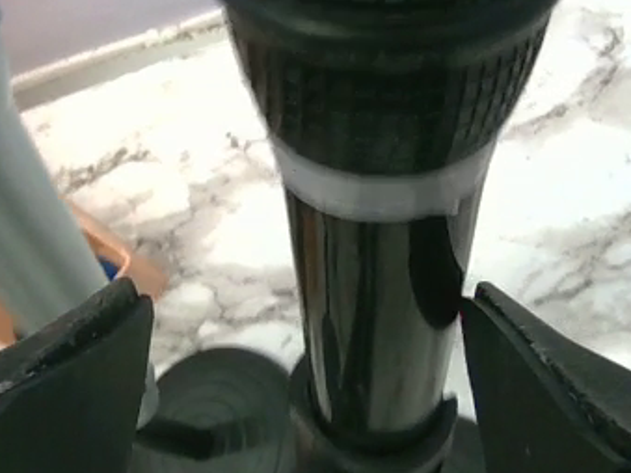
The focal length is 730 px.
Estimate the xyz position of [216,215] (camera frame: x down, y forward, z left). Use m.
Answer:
(-0.014, 0.474, 0.063)

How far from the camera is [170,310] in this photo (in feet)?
1.516

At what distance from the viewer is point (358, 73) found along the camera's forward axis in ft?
0.286

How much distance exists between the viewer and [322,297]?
132 millimetres

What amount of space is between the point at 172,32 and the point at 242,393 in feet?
0.968

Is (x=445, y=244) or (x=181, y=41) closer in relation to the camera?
(x=445, y=244)

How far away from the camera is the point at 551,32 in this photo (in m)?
0.426

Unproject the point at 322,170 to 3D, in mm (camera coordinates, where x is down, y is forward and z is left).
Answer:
(-10, 105, -1)

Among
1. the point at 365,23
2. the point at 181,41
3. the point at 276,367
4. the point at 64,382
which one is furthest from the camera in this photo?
the point at 181,41

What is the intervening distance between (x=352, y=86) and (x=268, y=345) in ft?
1.143

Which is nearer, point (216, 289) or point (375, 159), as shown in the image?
point (375, 159)

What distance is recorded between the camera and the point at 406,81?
3.46 inches

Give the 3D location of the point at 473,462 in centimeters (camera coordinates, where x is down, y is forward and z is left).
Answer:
(10.6, 34.5, -7.4)

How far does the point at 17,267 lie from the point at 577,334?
0.879 feet

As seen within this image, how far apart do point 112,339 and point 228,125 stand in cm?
38.4

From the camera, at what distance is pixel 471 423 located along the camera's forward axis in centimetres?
35.6

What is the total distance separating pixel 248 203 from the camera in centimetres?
46.7

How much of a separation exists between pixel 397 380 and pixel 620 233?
26.6cm

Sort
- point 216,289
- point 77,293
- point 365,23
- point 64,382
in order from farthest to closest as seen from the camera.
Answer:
1. point 216,289
2. point 77,293
3. point 64,382
4. point 365,23

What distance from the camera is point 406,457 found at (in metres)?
0.167

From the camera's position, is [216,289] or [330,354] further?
[216,289]

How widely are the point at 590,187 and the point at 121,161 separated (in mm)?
318

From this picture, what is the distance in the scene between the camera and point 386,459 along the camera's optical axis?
0.544 feet
